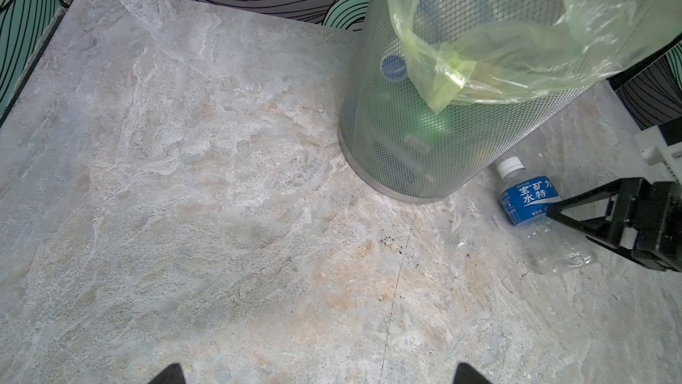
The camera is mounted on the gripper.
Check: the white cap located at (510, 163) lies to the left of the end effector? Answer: Nope.
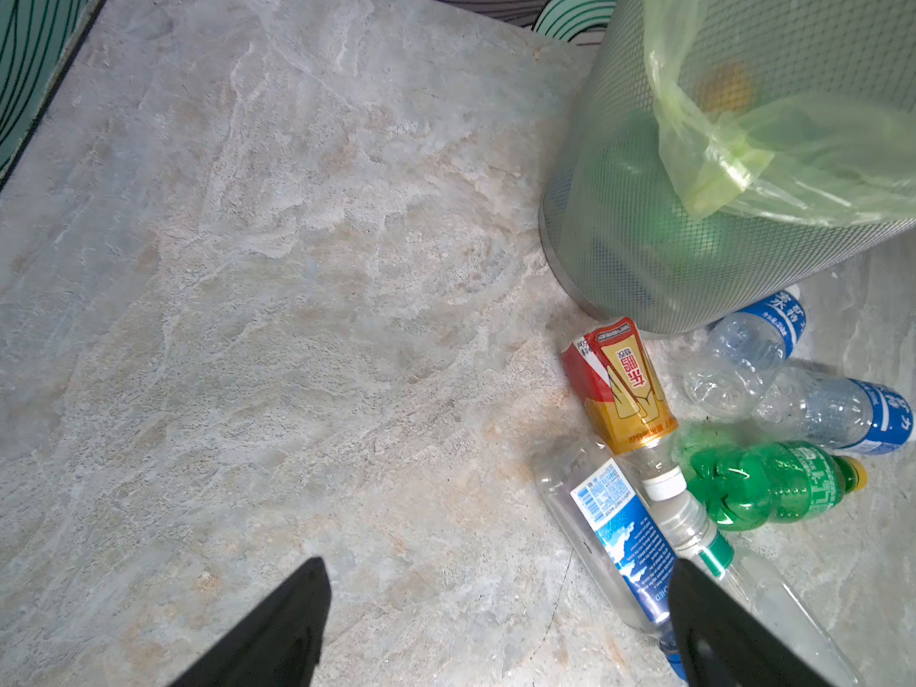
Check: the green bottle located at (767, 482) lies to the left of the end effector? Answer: Nope.
